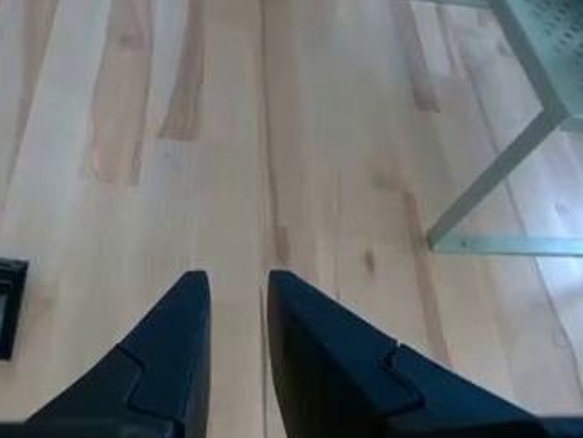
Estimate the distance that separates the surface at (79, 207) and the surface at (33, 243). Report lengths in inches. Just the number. 1.6
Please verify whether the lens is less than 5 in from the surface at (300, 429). yep
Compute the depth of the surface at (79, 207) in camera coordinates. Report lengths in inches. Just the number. 15.0
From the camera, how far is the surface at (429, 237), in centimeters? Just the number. 46.5
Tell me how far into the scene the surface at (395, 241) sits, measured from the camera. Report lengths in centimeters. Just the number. 45.7
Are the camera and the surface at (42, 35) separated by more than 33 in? nope
